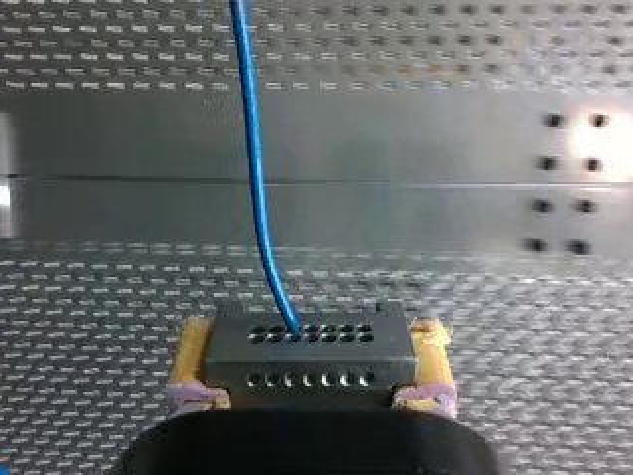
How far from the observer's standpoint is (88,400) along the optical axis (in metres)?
0.506

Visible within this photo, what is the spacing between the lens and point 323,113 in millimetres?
448

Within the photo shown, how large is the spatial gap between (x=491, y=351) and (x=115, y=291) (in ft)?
1.011

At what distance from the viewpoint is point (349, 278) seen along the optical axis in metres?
0.472

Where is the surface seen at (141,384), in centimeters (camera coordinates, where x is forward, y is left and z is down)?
(49.9, 14.8, 12.5)

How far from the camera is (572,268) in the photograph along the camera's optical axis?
0.457 m

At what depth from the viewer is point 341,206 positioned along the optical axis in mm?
461

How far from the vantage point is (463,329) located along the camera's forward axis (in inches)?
18.62

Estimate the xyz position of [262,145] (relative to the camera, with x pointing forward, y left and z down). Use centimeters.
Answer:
(45.5, 4.2, -7.0)

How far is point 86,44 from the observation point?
1.480 feet

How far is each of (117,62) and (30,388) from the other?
28.6cm

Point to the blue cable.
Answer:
(254,149)

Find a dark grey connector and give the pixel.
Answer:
(309, 351)

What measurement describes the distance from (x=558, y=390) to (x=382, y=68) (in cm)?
28.8

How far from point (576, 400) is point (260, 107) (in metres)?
0.340

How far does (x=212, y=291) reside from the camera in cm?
48.1
